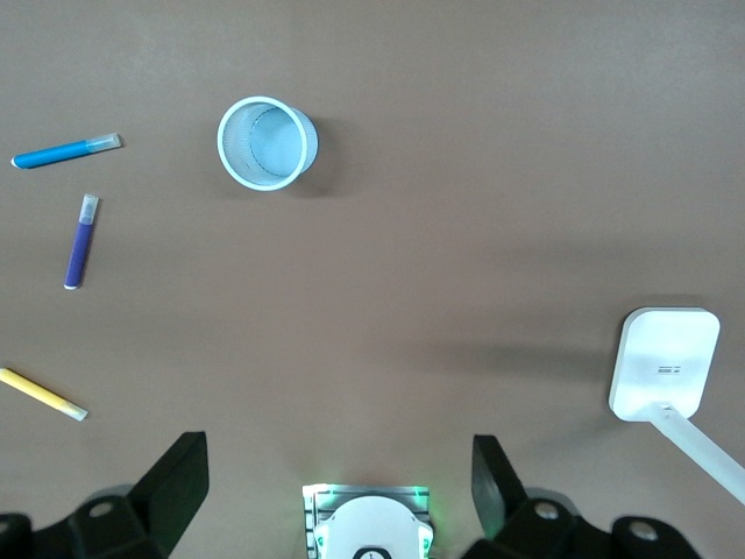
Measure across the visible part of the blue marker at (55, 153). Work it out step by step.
Physical size ~ 13.7 cm
Endpoints: (12, 164), (119, 139)
Size in pixels = sqrt((119 - 12)**2 + (164 - 139)**2) = 110 px
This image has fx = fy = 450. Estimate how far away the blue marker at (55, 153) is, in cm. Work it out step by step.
Depth = focal length * physical size / size in pixels = 450 * 13.7 / 110 = 56.0 cm
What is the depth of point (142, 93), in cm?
52.6
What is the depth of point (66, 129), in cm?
54.0
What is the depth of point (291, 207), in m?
0.565
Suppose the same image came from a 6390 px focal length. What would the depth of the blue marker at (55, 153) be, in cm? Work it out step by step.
Depth = focal length * physical size / size in pixels = 6390 * 13.7 / 110 = 795.8 cm
